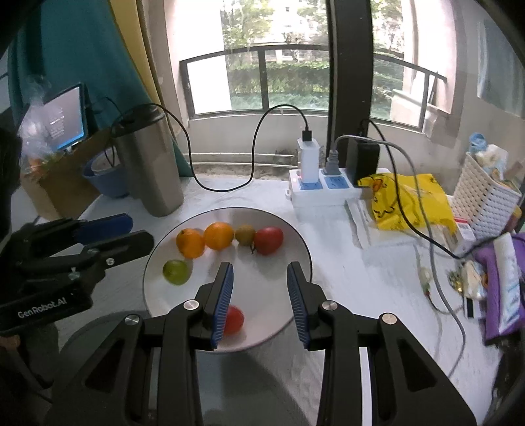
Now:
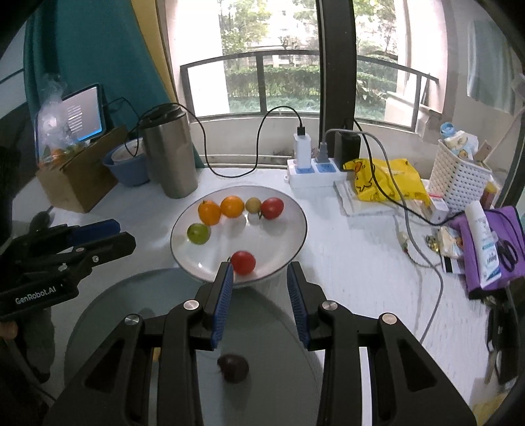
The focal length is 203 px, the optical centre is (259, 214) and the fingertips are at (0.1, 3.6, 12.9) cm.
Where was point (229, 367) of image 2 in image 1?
out of view
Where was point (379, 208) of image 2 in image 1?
[400, 239]
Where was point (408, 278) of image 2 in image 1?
[427, 328]
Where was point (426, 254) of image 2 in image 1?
[448, 297]
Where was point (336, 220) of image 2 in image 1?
[348, 254]
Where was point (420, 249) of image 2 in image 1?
[442, 292]
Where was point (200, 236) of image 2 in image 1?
[178, 276]
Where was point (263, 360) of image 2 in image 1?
out of view
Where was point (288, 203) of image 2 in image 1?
[288, 233]
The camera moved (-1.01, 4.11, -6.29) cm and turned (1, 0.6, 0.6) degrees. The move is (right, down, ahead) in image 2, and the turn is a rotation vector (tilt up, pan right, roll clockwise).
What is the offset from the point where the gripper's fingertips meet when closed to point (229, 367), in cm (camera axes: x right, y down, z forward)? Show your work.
Same point in image 1: out of view, so can't triangulate
Depth ≈ 12.8 cm
Right of the camera ≈ -2.5 cm
Down from the camera ≈ 12.4 cm
Offset = (right, down, depth) - fingertips = (-2.5, 12.4, 12.8) - (0.1, 3.6, 12.9) = (-2.6, 8.8, -0.1) cm
Would the fingertips close on that exact spot? no
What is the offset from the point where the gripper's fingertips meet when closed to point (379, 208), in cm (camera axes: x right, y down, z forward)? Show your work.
Same point in image 1: (400, 239)
Lens distortion: too large to triangulate
Depth ≈ 26.8 cm
Right of the camera ≈ 18.1 cm
Down from the camera ≈ -0.9 cm
Offset = (right, down, depth) - fingertips = (18.1, -0.9, 26.8) - (0.1, 3.6, 12.9) = (18.0, -4.5, 13.9) cm
Would the fingertips close on that exact spot? no
